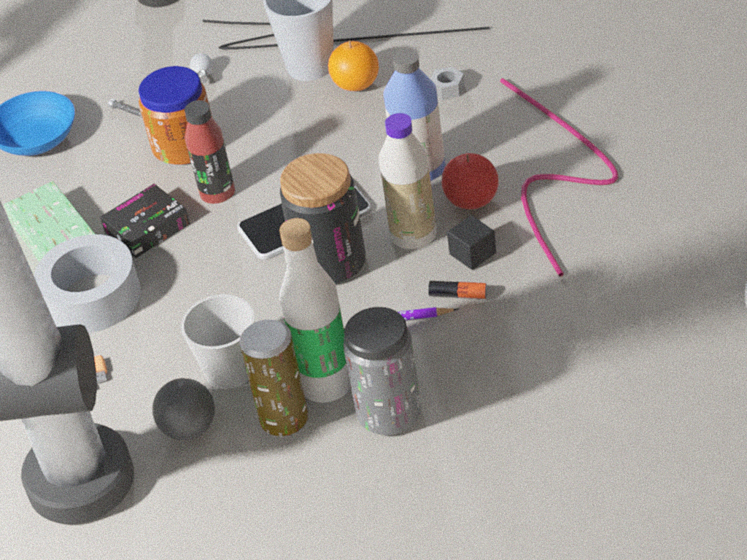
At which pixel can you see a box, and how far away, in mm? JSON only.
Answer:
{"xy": [45, 219], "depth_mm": 2013}

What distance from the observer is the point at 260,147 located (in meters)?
2.114

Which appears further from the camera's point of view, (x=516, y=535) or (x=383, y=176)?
(x=383, y=176)

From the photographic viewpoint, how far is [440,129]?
2001 millimetres

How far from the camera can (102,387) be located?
185.3 centimetres

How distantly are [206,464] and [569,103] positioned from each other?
27.08 inches

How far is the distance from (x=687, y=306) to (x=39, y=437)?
714 mm

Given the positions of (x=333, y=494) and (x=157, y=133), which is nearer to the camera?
(x=333, y=494)

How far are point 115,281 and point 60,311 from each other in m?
0.071

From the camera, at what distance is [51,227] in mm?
2001

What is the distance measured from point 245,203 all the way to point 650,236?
0.493 m

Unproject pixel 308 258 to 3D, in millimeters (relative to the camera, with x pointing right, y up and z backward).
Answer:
(-65, 22, -1671)

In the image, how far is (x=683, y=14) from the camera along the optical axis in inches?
86.90

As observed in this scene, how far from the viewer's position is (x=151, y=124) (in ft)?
6.775

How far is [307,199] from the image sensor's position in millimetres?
1830

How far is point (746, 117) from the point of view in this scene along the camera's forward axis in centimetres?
204.7

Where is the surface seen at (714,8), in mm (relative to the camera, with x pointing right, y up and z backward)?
(452, 360, -2208)

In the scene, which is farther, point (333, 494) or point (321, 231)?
point (321, 231)
